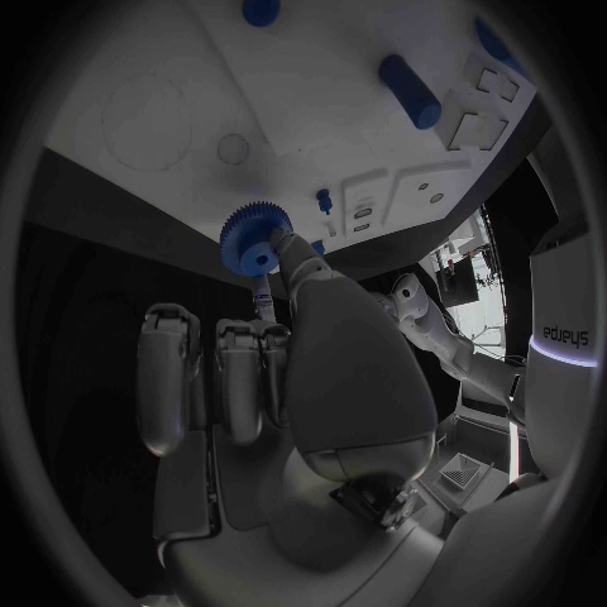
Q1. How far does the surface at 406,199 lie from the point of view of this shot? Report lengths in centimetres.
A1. 18.6cm.

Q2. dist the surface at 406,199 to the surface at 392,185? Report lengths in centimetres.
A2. 3.9cm.

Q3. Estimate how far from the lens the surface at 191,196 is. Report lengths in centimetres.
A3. 12.4cm.

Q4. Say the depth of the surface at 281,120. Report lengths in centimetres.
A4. 8.4cm.

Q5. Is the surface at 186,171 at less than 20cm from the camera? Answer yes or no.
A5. Yes.

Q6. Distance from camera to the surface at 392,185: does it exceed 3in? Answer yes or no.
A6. Yes.

